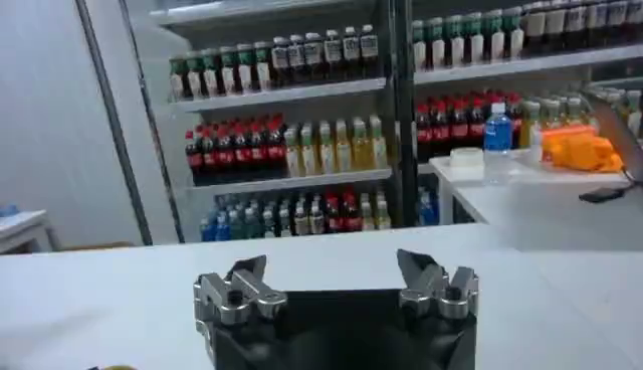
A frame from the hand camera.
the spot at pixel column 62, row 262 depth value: 0.70m
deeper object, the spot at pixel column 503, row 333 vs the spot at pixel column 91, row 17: the spot at pixel column 91, row 17
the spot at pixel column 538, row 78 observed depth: 1.51m
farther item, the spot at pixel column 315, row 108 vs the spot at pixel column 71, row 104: the spot at pixel column 71, row 104
